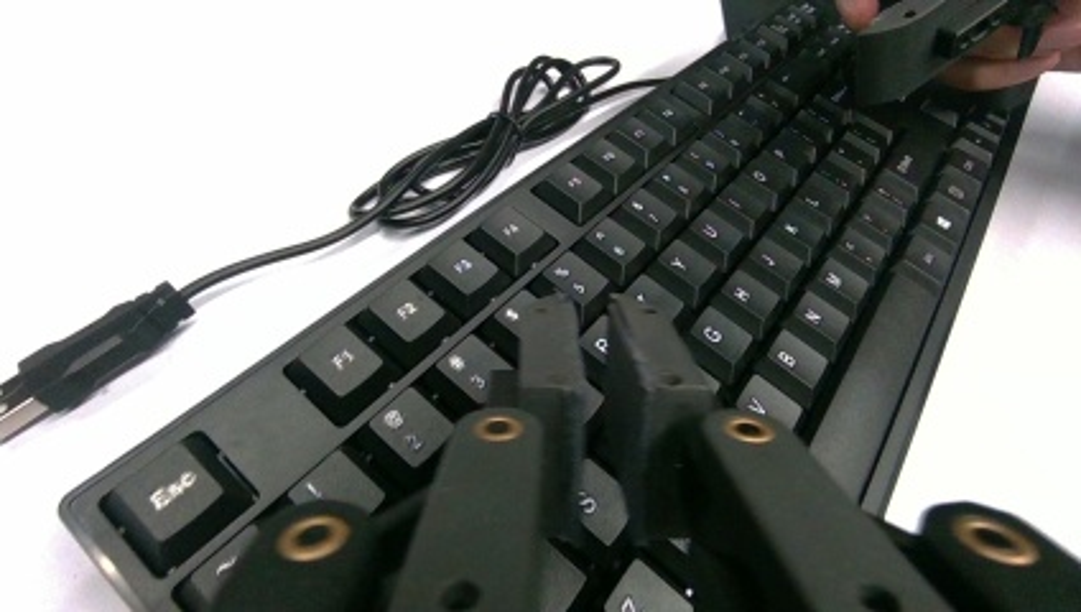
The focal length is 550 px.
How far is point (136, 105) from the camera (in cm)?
18.6
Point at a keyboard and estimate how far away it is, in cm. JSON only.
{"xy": [763, 207], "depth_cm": 17.7}
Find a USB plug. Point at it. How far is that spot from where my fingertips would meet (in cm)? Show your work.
Where the fingertips would meet: at (590, 337), depth ≈ 11.2 cm
USB plug: at (80, 363), depth ≈ 12.2 cm
Ahead = object depth - fingertip depth = 12.2 - 11.2 = 1.0 cm
Right of the fingertips ≈ -11.3 cm
Down from the fingertips ≈ 0.6 cm
Total distance = √(ahead² + right² + down²) = √(1.0² + (-11.3)² + 0.6²) = 11.4 cm
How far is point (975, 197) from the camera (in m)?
0.208
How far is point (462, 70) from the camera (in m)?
0.231
